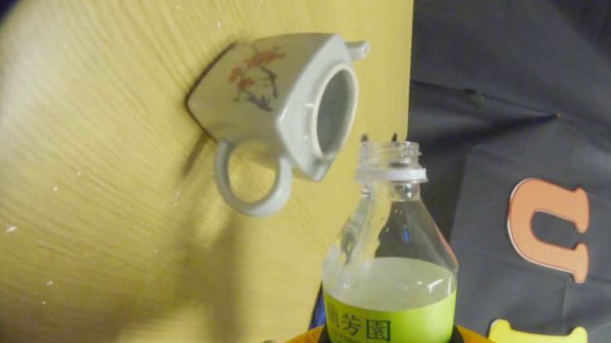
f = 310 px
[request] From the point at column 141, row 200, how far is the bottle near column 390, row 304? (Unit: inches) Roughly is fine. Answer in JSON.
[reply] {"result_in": 4}
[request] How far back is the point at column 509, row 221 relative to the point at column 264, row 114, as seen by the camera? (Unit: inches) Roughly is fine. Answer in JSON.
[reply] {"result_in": 22}
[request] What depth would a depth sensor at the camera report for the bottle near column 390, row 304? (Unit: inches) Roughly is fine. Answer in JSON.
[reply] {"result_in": 4}
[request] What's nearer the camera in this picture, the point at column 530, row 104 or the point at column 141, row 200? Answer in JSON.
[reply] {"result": "point at column 141, row 200"}
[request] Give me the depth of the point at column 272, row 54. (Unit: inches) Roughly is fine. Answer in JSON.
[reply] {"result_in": 4}
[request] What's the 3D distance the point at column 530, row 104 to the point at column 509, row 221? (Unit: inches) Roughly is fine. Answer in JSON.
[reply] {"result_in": 23}
